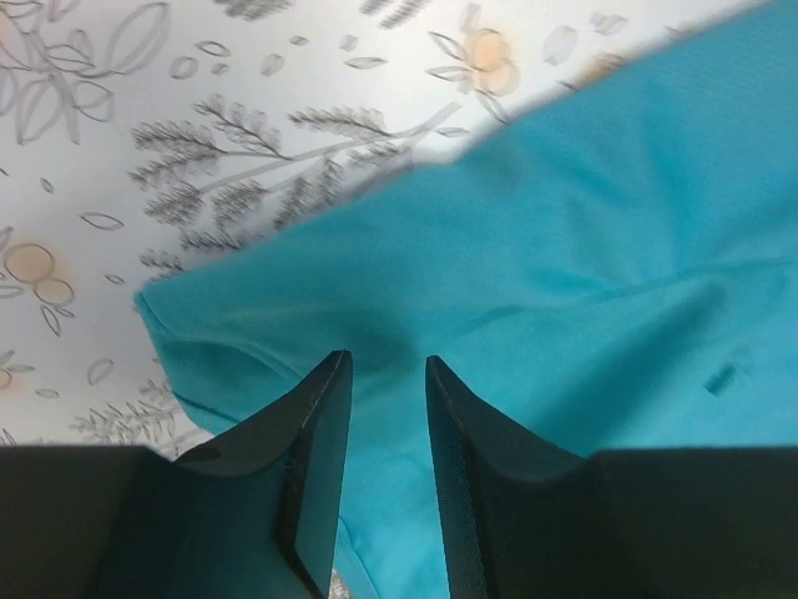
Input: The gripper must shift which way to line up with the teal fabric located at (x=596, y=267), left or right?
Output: right
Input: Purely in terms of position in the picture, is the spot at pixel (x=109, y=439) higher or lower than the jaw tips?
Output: lower
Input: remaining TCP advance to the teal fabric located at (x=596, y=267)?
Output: 1.1 in
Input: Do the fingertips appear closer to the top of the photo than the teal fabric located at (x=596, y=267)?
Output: no
